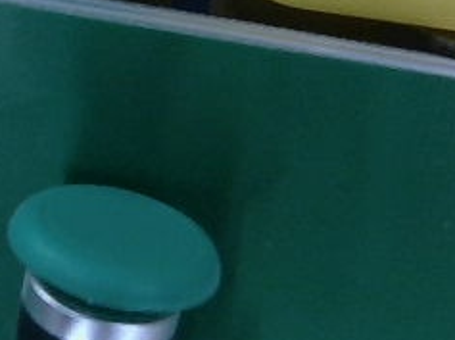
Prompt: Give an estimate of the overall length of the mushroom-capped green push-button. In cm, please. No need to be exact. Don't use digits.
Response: Four centimetres

